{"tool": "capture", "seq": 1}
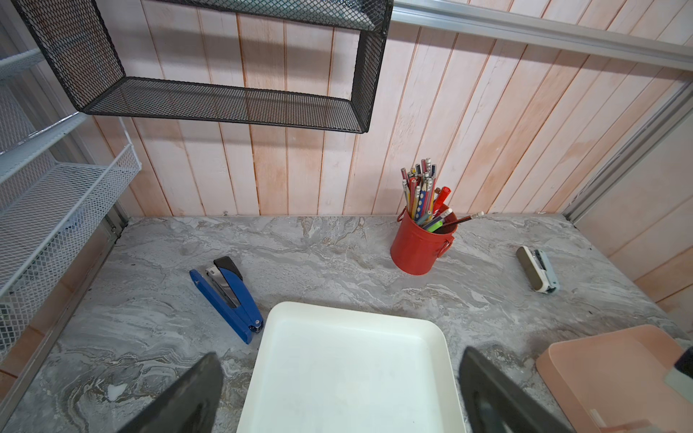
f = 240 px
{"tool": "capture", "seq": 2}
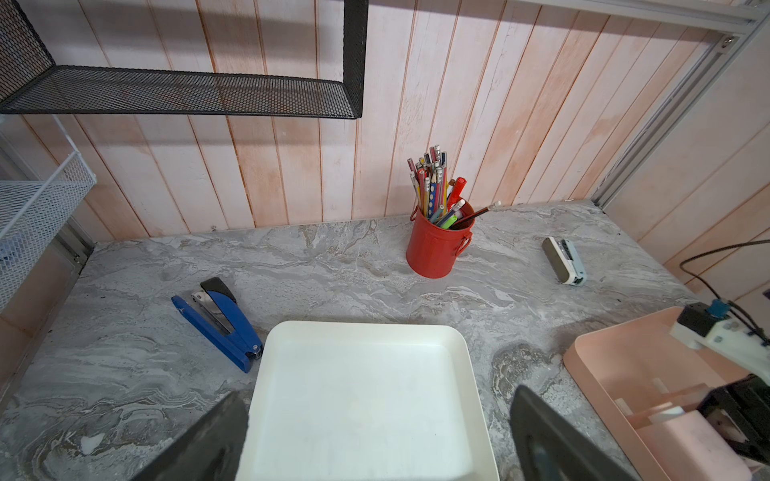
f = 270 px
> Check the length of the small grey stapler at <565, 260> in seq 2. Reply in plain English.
Maybe 100 mm.
